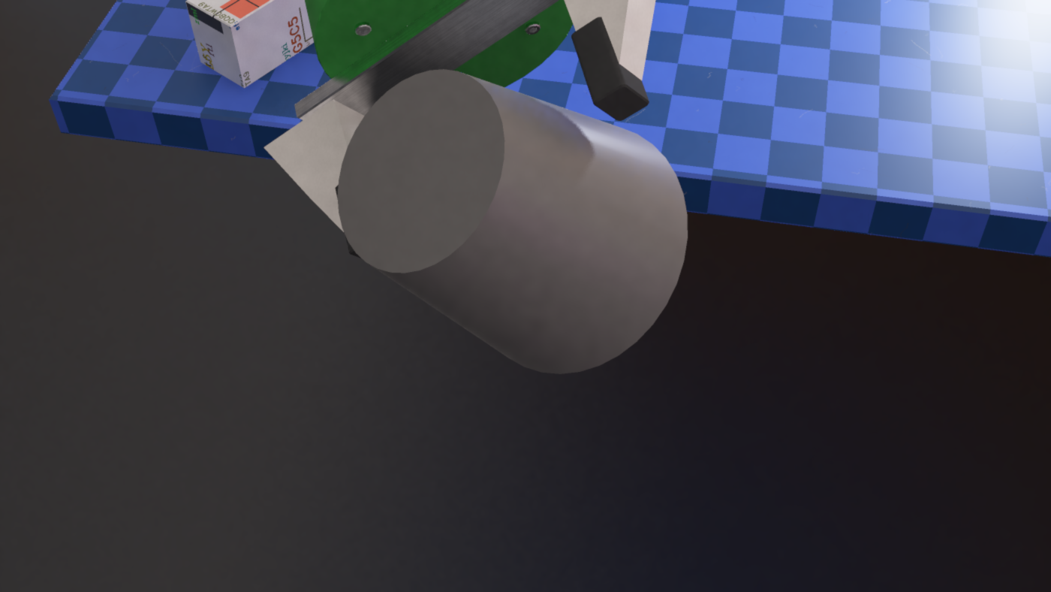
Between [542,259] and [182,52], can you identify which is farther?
[182,52]

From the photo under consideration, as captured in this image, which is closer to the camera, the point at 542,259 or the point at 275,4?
the point at 542,259

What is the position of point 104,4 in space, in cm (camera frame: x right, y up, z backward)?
(-76.2, 52.7, -232.6)

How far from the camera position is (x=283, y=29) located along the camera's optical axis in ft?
2.527

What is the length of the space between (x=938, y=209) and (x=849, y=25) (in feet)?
0.534

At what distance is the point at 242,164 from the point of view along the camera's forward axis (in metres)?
2.035

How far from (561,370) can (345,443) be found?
1318mm

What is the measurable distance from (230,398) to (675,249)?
1428 millimetres

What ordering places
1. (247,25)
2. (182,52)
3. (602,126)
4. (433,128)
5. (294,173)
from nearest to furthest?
(433,128)
(602,126)
(294,173)
(247,25)
(182,52)

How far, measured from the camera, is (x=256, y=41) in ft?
2.484

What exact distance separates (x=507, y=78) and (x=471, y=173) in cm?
11.1

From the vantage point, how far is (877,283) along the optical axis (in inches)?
72.75

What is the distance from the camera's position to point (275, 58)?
77.7cm

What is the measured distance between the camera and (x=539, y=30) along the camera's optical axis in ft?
1.345

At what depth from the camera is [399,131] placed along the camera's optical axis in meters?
0.347

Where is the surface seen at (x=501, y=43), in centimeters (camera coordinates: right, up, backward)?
(-0.8, 8.1, -41.3)

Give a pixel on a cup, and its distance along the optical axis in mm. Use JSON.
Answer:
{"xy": [515, 218], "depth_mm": 329}

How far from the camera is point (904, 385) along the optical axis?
1725 mm
